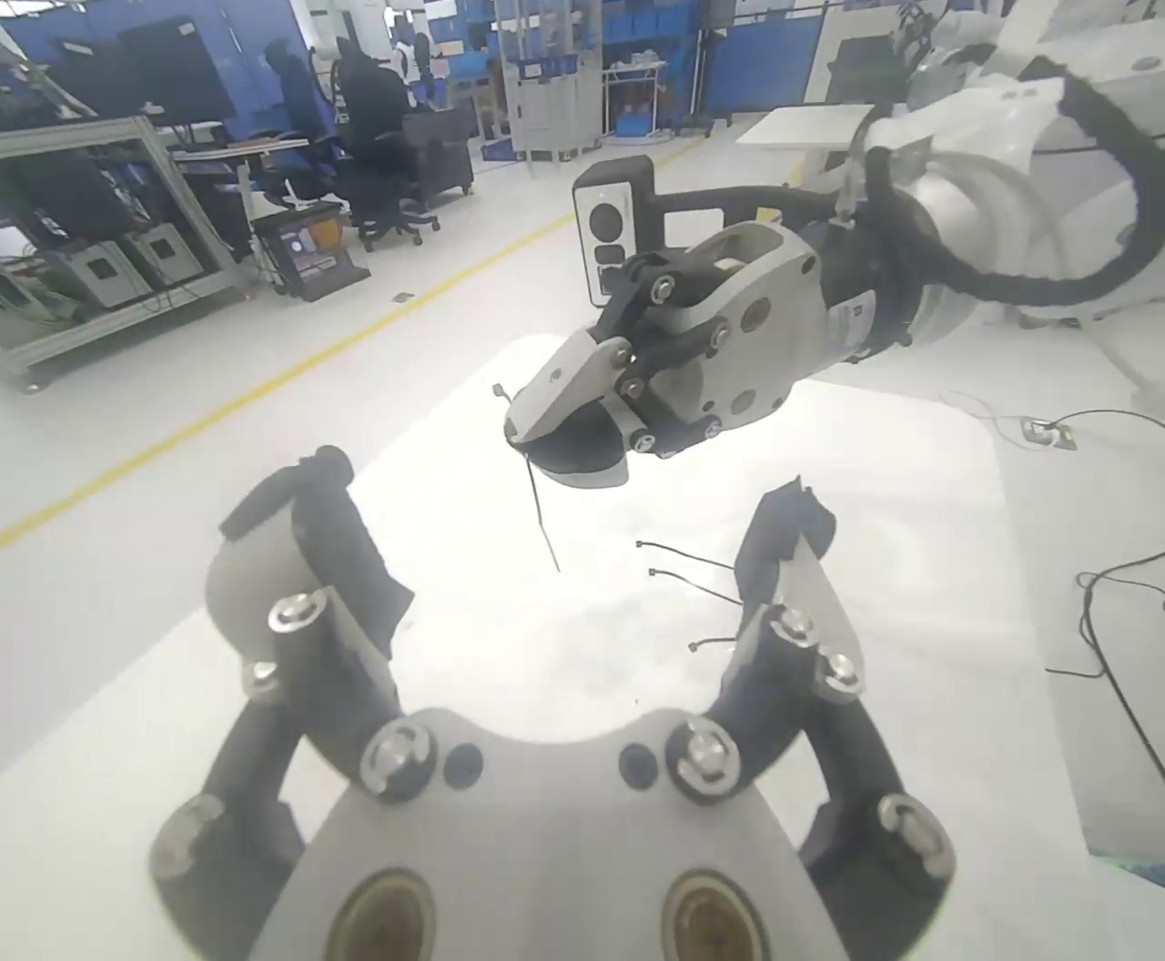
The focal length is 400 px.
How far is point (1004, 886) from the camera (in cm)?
20.5
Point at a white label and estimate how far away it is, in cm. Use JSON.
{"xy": [851, 318], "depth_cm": 15.0}
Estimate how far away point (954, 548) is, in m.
0.333
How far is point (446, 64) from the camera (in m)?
4.073
